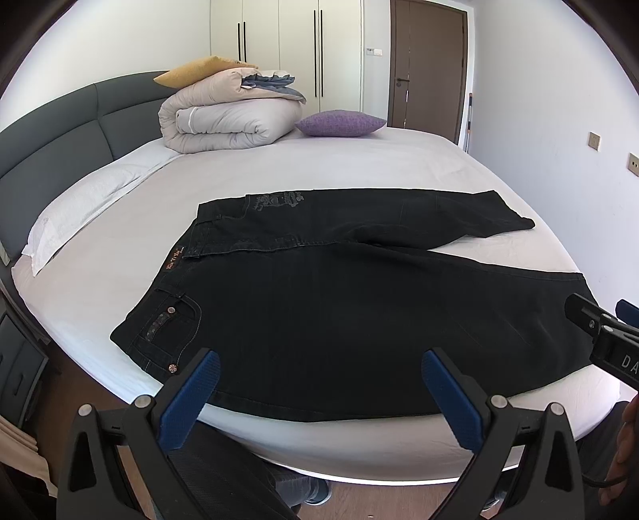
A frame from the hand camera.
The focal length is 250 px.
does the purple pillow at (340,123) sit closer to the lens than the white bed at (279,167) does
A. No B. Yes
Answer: A.
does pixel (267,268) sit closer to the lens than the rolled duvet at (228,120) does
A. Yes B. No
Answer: A.
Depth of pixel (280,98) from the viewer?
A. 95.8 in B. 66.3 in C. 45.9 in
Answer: C.
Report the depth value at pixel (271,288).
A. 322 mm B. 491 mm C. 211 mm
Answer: A.
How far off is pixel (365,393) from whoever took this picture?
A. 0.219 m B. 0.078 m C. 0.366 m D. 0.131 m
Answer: A.
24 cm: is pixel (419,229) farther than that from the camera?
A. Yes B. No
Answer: A.
